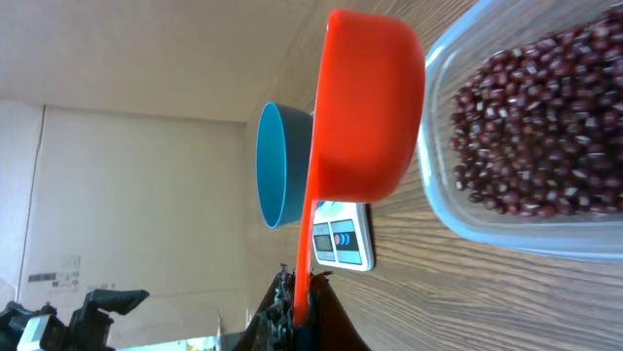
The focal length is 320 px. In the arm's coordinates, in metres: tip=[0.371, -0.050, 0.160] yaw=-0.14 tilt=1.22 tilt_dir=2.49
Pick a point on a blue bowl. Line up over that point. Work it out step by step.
Blue bowl: pixel (284, 128)
Where the gripper would land: (529, 262)
Gap right in the picture: about -0.249 m
Gap up in the picture: about 0.099 m
Picture right, in the arm's axes = (cos(yaw), sin(yaw)) = (cos(-0.14), sin(-0.14)) = (0.990, -0.140)
Picture up, in the arm's axes = (-sin(yaw), cos(yaw)) = (0.140, 0.990)
Move = gap right * picture right + gap up * picture up = -0.249 * (0.990, -0.140) + 0.099 * (0.140, 0.990) = (-0.233, 0.133) m
New position = tip + move = (0.371, -0.050) + (-0.233, 0.133) = (0.138, 0.083) m
Distance to move = sqrt((-0.233)^2 + 0.133^2) = 0.268 m
Lined up to begin with (within 0.02 m)? 0.268 >= 0.02, so no
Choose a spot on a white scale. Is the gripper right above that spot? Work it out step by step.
White scale: pixel (343, 244)
Where the gripper would land: (529, 262)
Gap right in the picture: about -0.274 m
Gap up in the picture: about -0.040 m, after correcting for the viewing angle (in raw pixels, the point is above the landing spot)
Picture right, in the arm's axes = (cos(yaw), sin(yaw)) = (cos(-0.14), sin(-0.14)) = (0.990, -0.140)
Picture up, in the arm's axes = (-sin(yaw), cos(yaw)) = (0.140, 0.990)
Move = gap right * picture right + gap up * picture up = -0.274 * (0.990, -0.140) + (-0.040) * (0.140, 0.990) = (-0.277, -0.001) m
New position = tip + move = (0.371, -0.050) + (-0.277, -0.001) = (0.094, -0.051) m
Distance to move = sqrt((-0.277)^2 + (-0.001)^2) = 0.277 m
Lined up (within 0.02 m)? 0.277 >= 0.02, so no
